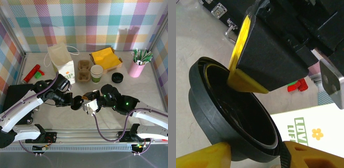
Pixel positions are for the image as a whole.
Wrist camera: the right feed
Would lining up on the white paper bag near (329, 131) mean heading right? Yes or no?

yes

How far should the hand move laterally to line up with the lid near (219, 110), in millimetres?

left: 20 mm

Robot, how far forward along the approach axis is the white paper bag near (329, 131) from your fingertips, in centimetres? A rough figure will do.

roughly 19 cm

